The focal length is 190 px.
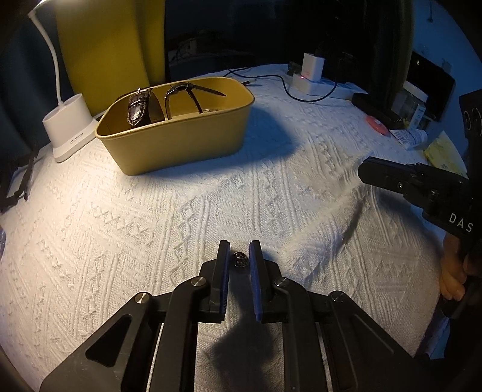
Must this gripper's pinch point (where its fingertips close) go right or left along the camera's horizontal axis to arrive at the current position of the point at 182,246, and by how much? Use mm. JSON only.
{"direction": "left", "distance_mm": 41}

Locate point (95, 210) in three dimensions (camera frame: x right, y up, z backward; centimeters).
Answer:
(-14.0, -1.3, -14.2)

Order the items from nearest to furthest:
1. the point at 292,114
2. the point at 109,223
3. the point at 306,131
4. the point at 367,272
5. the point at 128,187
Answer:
the point at 367,272
the point at 109,223
the point at 128,187
the point at 306,131
the point at 292,114

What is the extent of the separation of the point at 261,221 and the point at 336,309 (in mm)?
93

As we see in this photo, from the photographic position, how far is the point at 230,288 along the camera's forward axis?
0.364 feet

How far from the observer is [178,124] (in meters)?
0.14

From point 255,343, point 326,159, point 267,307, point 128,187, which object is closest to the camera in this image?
point 267,307

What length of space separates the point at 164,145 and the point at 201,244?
93mm

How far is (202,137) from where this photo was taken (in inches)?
6.22

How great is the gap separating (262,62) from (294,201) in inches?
19.75

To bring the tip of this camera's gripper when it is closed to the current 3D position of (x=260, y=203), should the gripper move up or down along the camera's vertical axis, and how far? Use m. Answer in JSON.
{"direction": "up", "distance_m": 0.030}

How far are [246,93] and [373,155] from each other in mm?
185

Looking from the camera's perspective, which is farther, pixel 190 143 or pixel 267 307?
pixel 190 143

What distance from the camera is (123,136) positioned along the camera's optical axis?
12.7 cm

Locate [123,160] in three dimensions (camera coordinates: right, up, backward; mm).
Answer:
(-113, 36, -152)

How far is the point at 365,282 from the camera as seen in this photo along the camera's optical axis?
4.27 inches

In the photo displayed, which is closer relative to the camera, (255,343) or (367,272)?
(255,343)

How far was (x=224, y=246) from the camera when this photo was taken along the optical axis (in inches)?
4.38

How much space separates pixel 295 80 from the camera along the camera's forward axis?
330 mm

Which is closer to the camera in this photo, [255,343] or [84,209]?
[255,343]

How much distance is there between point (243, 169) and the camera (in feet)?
0.58

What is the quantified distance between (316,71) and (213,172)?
0.31 metres

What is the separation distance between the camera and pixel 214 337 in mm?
90

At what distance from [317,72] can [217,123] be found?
0.950ft

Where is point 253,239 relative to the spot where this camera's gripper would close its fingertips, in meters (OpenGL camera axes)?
(0.011, 0.004, -0.003)

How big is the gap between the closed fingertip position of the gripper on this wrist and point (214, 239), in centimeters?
1.8

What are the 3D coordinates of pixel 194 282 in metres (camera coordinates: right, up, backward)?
(-0.021, -0.040, -0.078)
